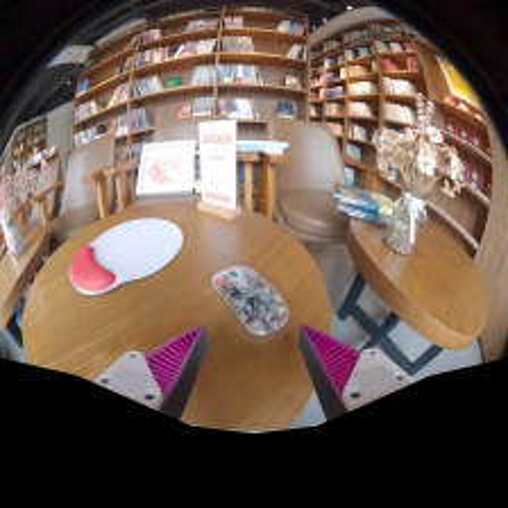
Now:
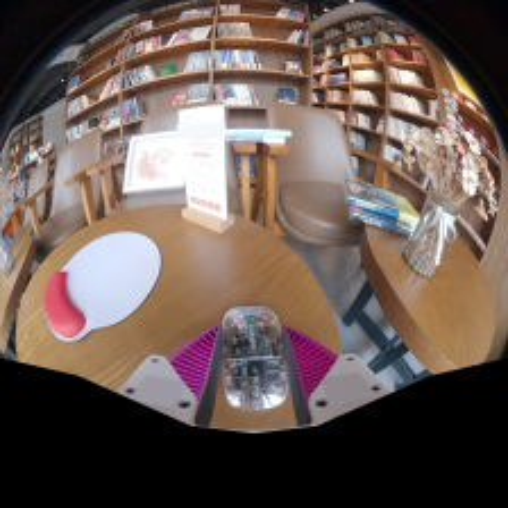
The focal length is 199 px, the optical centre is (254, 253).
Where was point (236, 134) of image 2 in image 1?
[241, 145]
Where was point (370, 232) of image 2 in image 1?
[354, 223]
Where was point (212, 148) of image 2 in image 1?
[225, 153]
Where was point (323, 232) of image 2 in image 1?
[316, 229]
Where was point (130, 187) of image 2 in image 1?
[142, 189]
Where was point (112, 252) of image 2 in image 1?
[138, 232]
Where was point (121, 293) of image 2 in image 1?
[149, 258]
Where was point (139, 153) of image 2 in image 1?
[151, 159]
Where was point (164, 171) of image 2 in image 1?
[174, 176]
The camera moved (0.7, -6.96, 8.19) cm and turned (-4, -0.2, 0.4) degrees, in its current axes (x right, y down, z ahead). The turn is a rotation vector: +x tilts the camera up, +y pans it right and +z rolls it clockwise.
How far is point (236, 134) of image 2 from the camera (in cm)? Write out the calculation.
In image 1: (241, 145)
Lens distortion: too large to triangulate
Depth ≈ 56.4 cm
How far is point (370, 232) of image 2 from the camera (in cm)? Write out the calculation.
In image 1: (354, 223)
Lens distortion: too large to triangulate
Depth ≈ 38.4 cm
